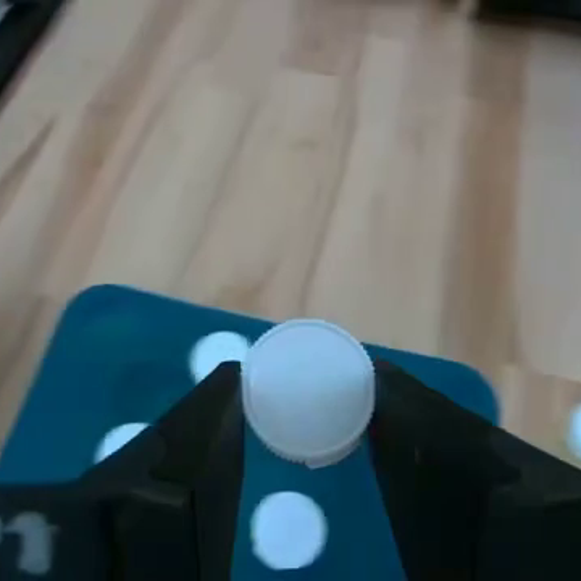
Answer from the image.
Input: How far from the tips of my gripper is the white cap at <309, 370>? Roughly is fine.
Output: Approximately 1 centimetre.
